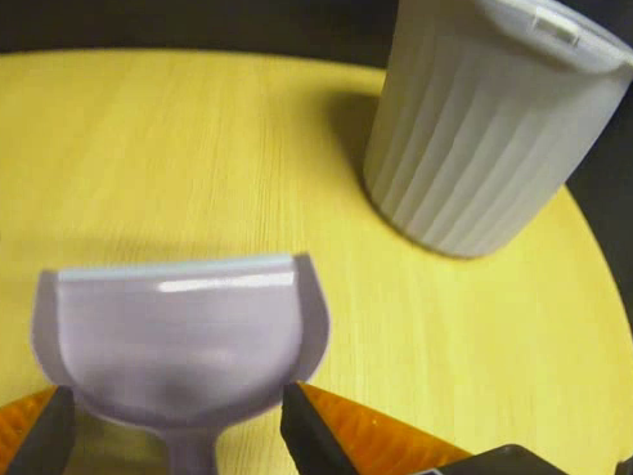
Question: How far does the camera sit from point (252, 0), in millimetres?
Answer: Close to 314 millimetres.

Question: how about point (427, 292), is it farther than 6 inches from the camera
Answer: Yes

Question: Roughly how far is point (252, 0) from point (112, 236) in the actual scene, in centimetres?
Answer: Approximately 26.6 centimetres.

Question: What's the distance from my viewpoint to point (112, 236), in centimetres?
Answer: Depth: 26.6 centimetres.

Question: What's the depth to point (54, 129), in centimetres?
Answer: Around 32.1 centimetres.

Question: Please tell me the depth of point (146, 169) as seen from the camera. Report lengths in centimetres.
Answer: About 31.0 centimetres.

